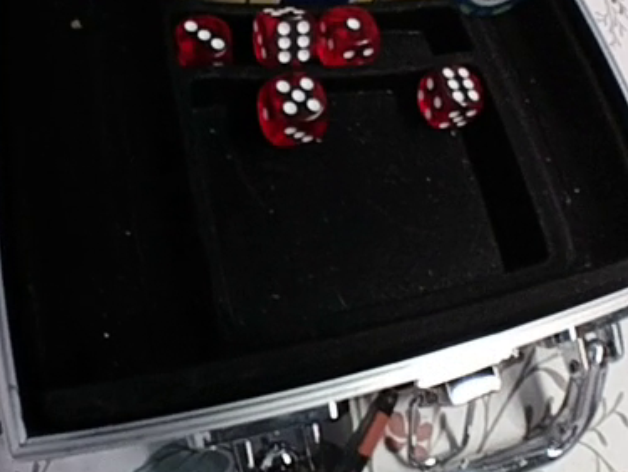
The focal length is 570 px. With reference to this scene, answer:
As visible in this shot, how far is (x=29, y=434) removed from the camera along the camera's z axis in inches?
3.79

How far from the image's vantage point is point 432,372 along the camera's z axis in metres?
0.122

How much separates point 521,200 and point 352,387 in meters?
0.088

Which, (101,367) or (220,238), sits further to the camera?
(220,238)

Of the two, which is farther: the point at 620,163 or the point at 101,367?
the point at 620,163

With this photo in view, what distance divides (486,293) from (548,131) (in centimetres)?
8.1

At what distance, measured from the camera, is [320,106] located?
0.152 meters

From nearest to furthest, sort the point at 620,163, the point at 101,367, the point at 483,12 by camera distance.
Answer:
the point at 101,367 → the point at 620,163 → the point at 483,12

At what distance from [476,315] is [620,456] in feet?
0.325

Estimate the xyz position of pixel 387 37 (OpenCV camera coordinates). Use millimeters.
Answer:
(26, -68, 187)

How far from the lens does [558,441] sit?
0.157 m

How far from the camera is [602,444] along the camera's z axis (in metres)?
0.167

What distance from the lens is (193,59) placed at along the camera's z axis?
15.0cm

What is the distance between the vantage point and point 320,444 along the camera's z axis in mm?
117

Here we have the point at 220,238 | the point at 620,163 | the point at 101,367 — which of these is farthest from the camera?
the point at 620,163

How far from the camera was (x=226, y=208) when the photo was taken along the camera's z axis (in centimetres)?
15.1

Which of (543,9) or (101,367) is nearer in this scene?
(101,367)

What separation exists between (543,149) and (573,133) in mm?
14

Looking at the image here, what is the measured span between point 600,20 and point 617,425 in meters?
0.184

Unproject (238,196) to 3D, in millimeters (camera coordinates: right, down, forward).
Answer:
(-20, -11, 154)

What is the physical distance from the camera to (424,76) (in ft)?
0.574

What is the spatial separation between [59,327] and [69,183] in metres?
0.038

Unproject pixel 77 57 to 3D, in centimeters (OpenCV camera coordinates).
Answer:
(-6.9, -5.3, 15.2)
